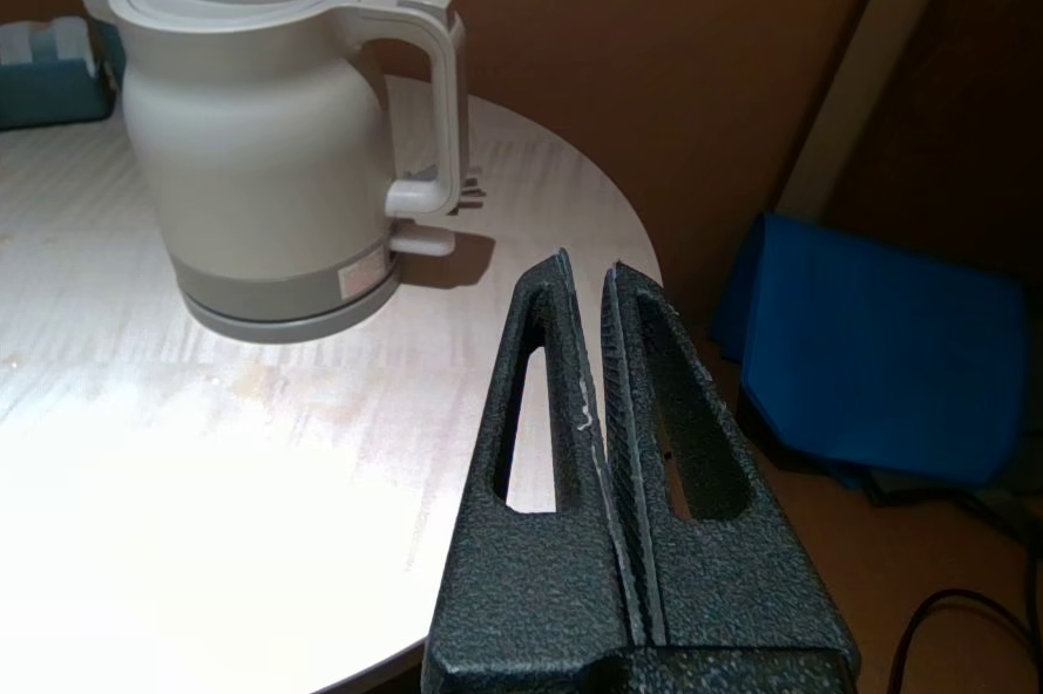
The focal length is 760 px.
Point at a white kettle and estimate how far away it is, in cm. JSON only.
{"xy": [251, 122], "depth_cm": 34.3}
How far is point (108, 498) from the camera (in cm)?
34.5
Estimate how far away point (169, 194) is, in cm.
36.8
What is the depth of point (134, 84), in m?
0.347
